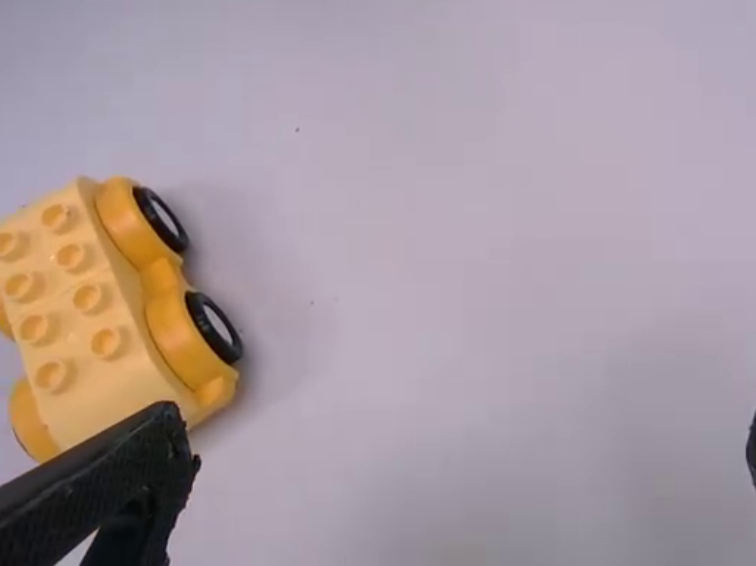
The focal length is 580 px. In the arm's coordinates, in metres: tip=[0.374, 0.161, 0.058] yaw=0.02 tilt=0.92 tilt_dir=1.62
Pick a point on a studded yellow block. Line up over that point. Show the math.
Studded yellow block: at (88, 290)
Where the gripper would land: (480, 467)
Offset right in the picture: about -0.115 m
Offset up in the picture: about 0.046 m
Picture right, in the arm's axes = (cos(yaw), sin(yaw)) = (cos(0.02), sin(0.02)) = (1.000, 0.020)
Picture up, in the arm's axes = (-sin(yaw), cos(yaw)) = (-0.020, 1.000)
Move = offset right * picture right + offset up * picture up = -0.115 * (1.000, 0.020) + 0.046 * (-0.020, 1.000) = (-0.116, 0.044) m
Goal = tip + move = (0.374, 0.161) + (-0.116, 0.044) = (0.258, 0.205) m
Distance to move = sqrt((-0.116)^2 + 0.044^2) = 0.124 m
Lined up before moving (within 0.02 m)? 0.124 >= 0.02, so no
